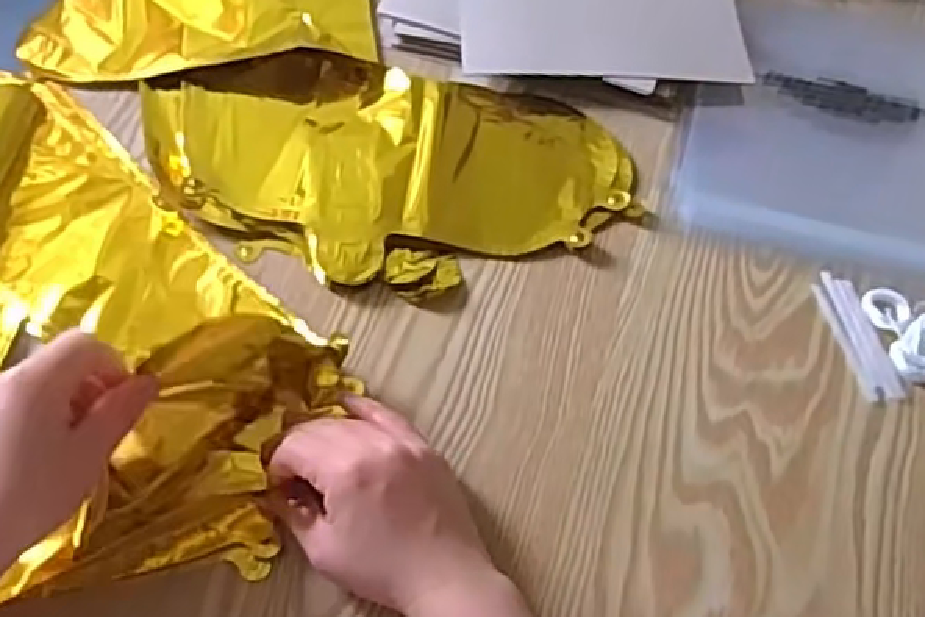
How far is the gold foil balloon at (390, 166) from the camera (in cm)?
57.0
